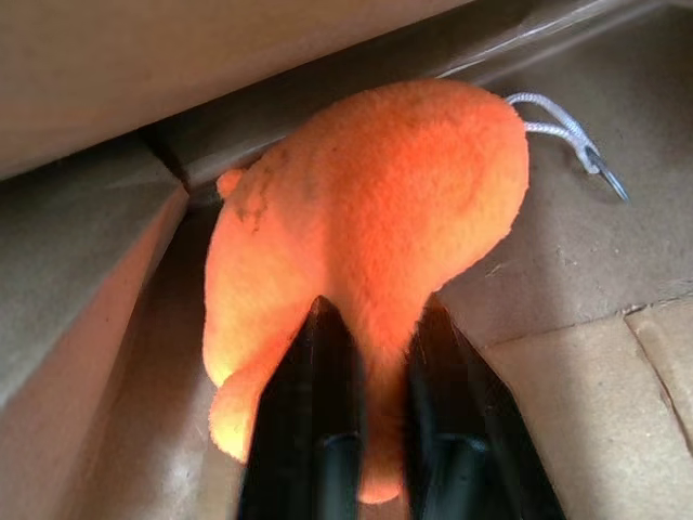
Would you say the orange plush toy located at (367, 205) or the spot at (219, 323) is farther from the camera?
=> The spot at (219, 323).
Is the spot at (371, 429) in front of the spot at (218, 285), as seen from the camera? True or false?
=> True.
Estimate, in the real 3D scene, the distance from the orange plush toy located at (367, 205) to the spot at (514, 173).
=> 3.2 centimeters.
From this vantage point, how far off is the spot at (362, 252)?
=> 7.5 centimeters.
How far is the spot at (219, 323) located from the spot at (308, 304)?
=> 3.5 centimeters.
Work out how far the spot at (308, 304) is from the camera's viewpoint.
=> 8.6 centimeters.
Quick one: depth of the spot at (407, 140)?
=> 8.1 centimeters.
